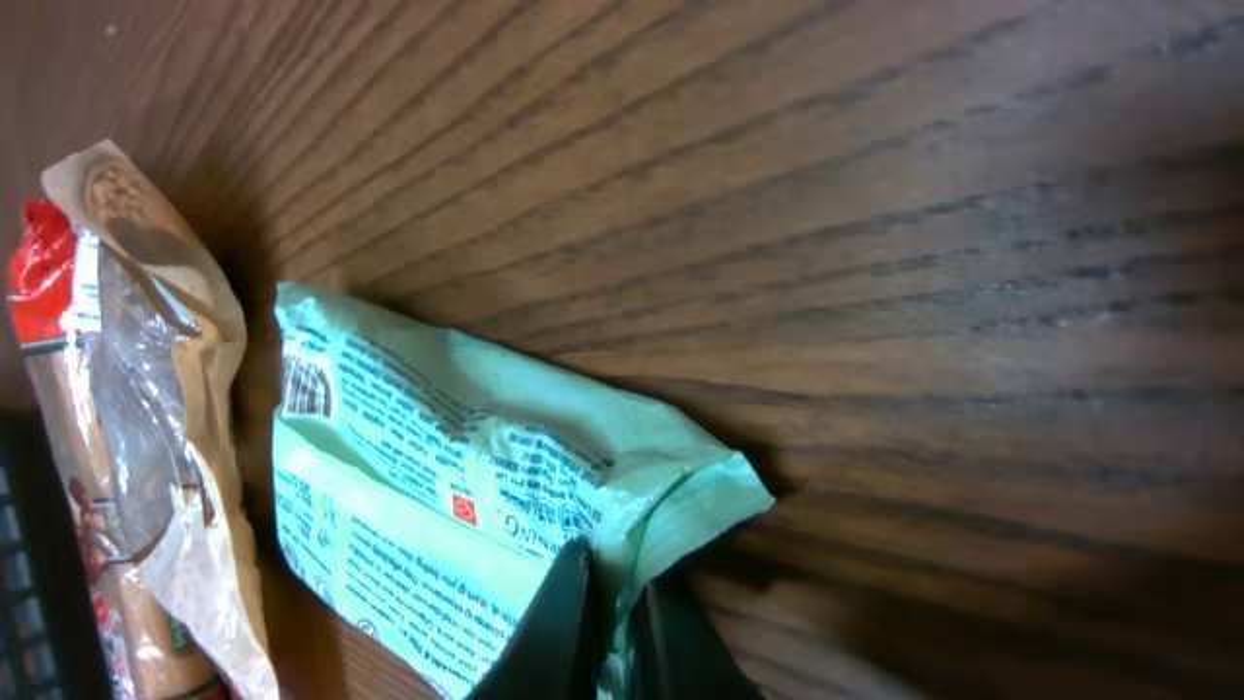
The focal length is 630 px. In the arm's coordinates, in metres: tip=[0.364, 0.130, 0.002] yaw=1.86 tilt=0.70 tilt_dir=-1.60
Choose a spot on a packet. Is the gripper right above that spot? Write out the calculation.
Packet: pixel (463, 455)
Where the gripper would land: (669, 540)
Gap right in the image ≈ -0.035 m
Gap up in the image ≈ 0.011 m
Image right, in the arm's axes = (cos(yaw), sin(yaw)) = (cos(1.86), sin(1.86)) = (-0.285, 0.958)
Image up, in the arm's axes = (-sin(yaw), cos(yaw)) = (-0.958, -0.285)
Move = gap right × image right + gap up × image up = -0.035 × (-0.285, 0.958) + 0.011 × (-0.958, -0.285) = (-0.001, -0.037) m
New position = tip + move = (0.364, 0.130) + (-0.001, -0.037) = (0.363, 0.093) m
Length of the move = √((-0.001)² + (-0.037)²) = 0.037 m
Lined up (within 0.02 m)? 0.037 ≥ 0.02, so no
